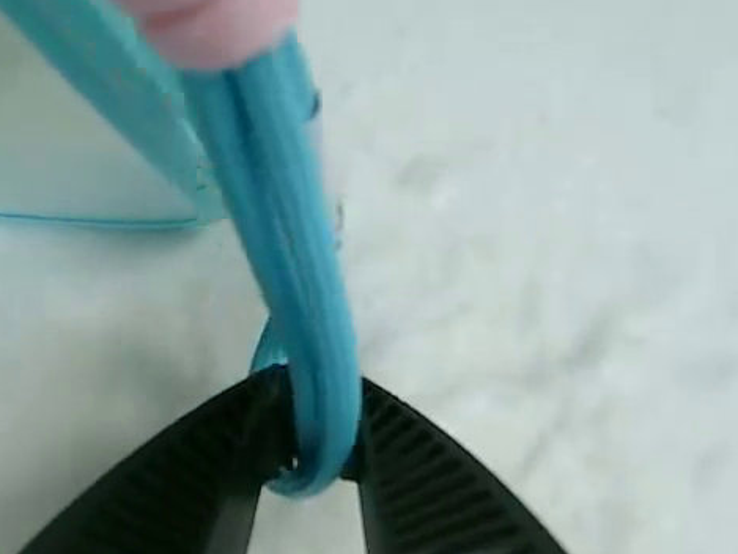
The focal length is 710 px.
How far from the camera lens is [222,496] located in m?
0.096

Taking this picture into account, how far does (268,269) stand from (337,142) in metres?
0.107

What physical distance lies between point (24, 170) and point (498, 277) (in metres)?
0.126

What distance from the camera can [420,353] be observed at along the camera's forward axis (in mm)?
168

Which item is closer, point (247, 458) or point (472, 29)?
point (247, 458)

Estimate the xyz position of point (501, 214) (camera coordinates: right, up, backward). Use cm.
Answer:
(3.4, 1.6, -18.5)

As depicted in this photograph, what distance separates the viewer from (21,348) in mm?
164

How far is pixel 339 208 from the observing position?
7.21 inches

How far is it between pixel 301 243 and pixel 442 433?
0.044 metres

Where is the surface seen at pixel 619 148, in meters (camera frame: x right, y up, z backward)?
(0.067, 0.035, -0.196)

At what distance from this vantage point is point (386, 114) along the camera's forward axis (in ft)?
0.647

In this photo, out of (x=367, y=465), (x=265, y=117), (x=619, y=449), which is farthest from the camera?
(x=619, y=449)

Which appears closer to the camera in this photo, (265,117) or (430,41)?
(265,117)

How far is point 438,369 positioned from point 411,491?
6.9 cm

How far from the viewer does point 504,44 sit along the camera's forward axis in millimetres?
210

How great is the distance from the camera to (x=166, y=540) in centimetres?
8.6

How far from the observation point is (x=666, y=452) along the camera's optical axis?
0.162 m
